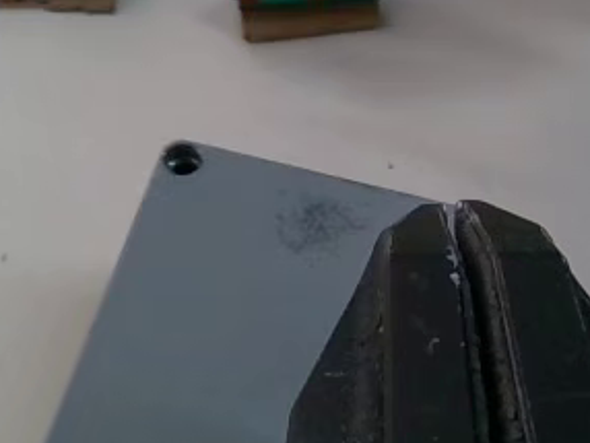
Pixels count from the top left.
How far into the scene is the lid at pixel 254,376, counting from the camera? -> Approximately 14.4 centimetres.
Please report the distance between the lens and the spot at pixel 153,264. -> Roughly 15.3 centimetres.
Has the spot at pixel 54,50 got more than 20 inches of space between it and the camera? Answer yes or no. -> no
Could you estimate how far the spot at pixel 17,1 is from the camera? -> Roughly 25.3 centimetres from the viewpoint.
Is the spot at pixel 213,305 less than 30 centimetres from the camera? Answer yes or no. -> yes
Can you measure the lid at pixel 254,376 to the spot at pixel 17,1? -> It comes to 16.4 centimetres.
